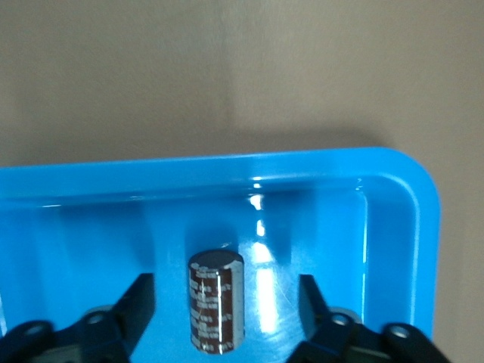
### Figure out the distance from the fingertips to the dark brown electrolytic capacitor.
0.024 metres

